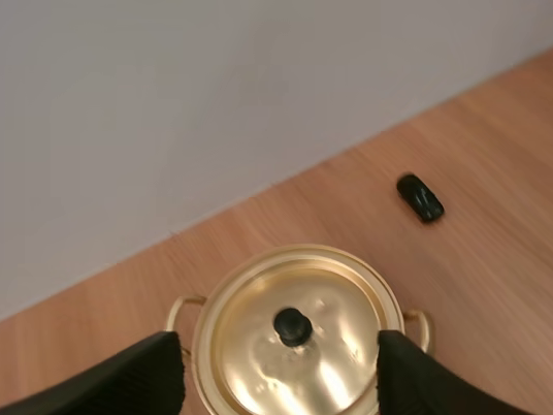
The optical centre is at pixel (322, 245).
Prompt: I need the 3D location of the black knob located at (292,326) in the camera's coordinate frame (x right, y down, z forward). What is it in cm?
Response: (-2.2, 6.0, 29.6)

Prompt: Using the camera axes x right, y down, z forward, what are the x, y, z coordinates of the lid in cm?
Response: (-2.8, 8.0, 31.5)

